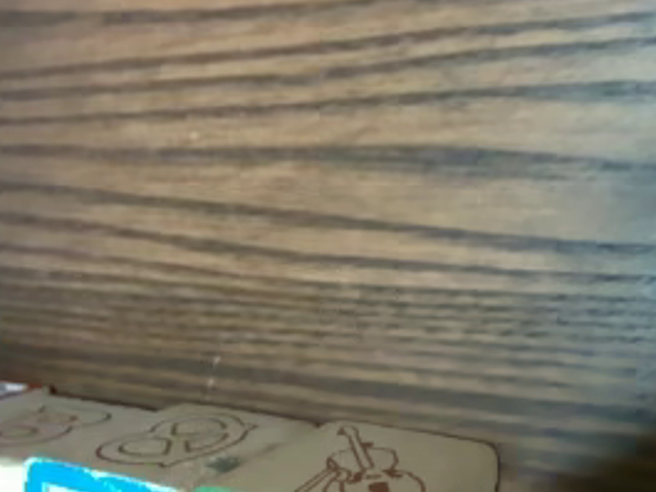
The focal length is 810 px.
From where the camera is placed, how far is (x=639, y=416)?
0.321 feet

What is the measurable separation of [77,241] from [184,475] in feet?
0.198

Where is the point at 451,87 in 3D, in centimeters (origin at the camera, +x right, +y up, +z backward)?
(1.7, 2.1, -10.9)

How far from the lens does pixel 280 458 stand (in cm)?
11.1

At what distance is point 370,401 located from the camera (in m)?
0.121

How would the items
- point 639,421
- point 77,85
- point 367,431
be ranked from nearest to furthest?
point 639,421
point 367,431
point 77,85

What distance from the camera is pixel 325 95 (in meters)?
0.121

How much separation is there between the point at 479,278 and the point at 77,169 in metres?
0.078

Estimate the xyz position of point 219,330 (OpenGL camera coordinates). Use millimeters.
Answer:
(-17, -14, -137)

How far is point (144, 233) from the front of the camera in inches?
5.66

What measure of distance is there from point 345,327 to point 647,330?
46mm

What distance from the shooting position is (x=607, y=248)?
3.89 inches

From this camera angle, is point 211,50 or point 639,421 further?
point 211,50

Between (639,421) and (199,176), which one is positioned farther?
(199,176)

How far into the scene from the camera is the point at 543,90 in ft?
0.335

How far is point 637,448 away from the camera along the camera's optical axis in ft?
0.323

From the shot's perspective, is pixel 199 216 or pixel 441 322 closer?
pixel 441 322

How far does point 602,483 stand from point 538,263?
0.031 metres

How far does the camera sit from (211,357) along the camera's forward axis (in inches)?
5.44

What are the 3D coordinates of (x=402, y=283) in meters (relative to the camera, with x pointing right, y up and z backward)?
(0.011, -0.005, -0.116)

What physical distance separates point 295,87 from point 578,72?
4.3 cm

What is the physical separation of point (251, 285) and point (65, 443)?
0.117 feet

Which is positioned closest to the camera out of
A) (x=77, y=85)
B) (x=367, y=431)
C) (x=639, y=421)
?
(x=639, y=421)
